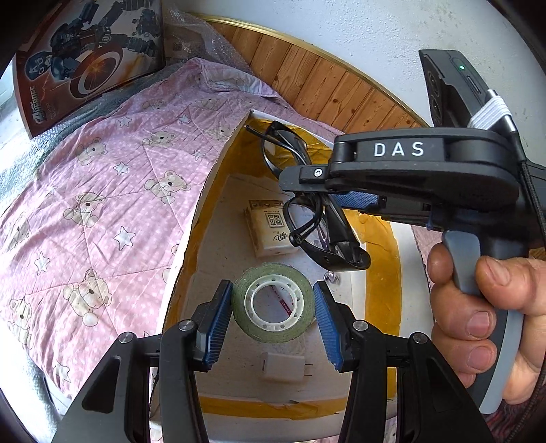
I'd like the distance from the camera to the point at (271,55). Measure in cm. Roughly 46.9 centimetres
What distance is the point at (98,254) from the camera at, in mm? Roughly 177 millimetres
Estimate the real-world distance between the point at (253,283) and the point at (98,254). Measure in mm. Roughly 196 millimetres
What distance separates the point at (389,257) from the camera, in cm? Roughly 24.0 centimetres
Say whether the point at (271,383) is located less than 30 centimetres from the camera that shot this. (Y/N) Y
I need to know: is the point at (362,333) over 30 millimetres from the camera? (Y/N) Y
